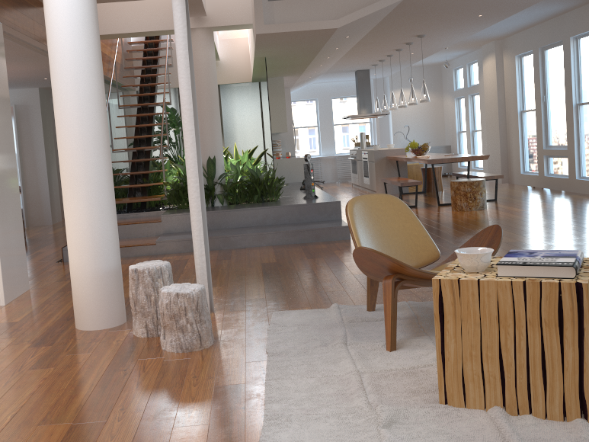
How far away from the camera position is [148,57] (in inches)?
432

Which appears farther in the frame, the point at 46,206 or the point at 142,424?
the point at 46,206

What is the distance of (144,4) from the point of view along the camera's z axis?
8.07 m

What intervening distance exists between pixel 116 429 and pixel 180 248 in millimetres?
4576

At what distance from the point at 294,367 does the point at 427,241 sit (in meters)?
1.24

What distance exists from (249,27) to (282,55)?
0.76m

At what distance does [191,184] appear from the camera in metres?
4.37

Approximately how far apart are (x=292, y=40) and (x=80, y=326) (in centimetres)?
463

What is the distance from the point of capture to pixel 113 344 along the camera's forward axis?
390cm

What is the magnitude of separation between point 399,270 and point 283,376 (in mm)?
815

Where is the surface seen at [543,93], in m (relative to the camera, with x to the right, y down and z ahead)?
(4.13, -2.12, 11.35)

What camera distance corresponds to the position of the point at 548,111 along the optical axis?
37.1 feet

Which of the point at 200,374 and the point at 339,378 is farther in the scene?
the point at 200,374

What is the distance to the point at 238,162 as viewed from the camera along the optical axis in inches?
337

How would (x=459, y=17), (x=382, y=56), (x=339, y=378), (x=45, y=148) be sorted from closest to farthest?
(x=339, y=378)
(x=459, y=17)
(x=45, y=148)
(x=382, y=56)

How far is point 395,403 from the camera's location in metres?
2.78

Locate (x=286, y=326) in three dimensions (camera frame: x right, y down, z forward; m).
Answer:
(-0.05, 0.62, 4.00)

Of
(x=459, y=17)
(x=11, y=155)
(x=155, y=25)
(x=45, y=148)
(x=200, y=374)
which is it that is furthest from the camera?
(x=45, y=148)

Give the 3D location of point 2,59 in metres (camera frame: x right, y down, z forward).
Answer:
(-2.43, -1.34, 5.47)

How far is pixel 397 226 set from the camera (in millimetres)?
4087

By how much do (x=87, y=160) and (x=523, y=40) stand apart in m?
9.72

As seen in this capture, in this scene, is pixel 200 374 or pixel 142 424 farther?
pixel 200 374

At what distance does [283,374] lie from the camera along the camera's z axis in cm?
320
